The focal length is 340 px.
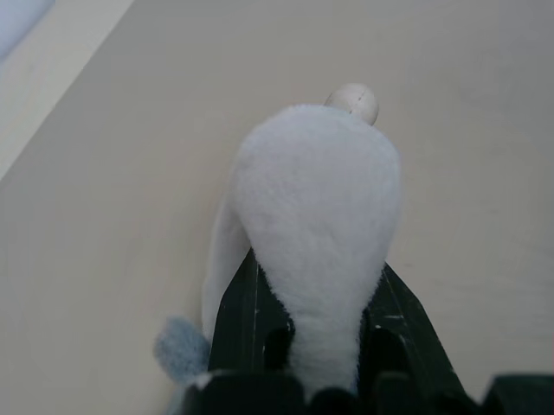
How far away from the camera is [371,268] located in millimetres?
65

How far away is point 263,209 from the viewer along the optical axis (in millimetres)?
68

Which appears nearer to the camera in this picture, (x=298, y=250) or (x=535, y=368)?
(x=298, y=250)

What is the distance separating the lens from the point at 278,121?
7.8 cm

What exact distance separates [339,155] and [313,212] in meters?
0.013

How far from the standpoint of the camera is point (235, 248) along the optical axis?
0.092 m

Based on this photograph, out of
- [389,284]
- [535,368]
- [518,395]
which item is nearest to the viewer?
[518,395]

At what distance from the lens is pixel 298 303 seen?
62 mm

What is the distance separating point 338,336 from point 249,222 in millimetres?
28

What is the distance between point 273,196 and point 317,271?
0.055 ft

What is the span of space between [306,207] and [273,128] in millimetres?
21

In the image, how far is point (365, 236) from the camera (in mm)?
65

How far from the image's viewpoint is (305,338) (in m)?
0.061

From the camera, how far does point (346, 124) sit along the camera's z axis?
72mm

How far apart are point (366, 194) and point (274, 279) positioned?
24mm

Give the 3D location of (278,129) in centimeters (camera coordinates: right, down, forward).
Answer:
(0.0, -1.7, 7.4)

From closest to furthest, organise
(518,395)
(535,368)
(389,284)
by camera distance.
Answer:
(518,395)
(389,284)
(535,368)

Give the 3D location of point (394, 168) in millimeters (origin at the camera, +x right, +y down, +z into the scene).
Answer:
(24, -8, 71)

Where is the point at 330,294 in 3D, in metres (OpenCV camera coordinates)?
(0.010, 0.016, 0.063)

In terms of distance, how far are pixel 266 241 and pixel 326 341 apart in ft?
0.071

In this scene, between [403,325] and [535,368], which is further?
[535,368]

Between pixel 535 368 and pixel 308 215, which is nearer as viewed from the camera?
pixel 308 215

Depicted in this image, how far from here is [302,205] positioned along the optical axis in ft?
0.217
